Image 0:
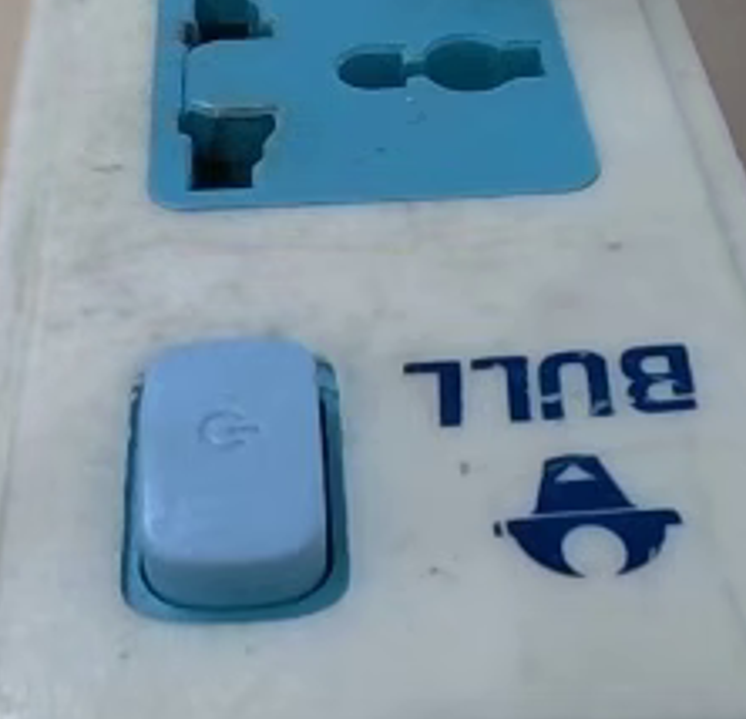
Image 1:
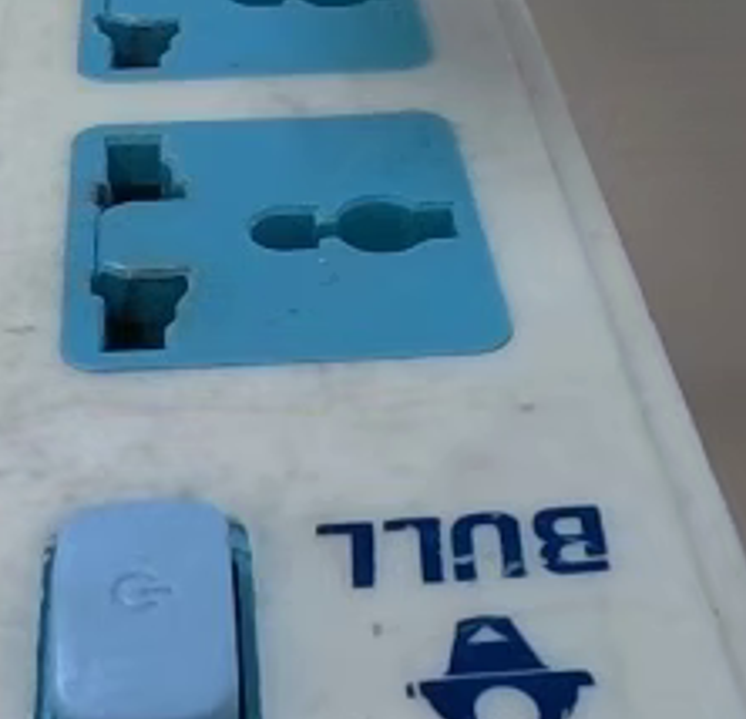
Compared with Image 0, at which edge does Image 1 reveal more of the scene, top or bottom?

top

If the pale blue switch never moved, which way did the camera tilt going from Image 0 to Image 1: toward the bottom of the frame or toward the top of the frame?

toward the top of the frame

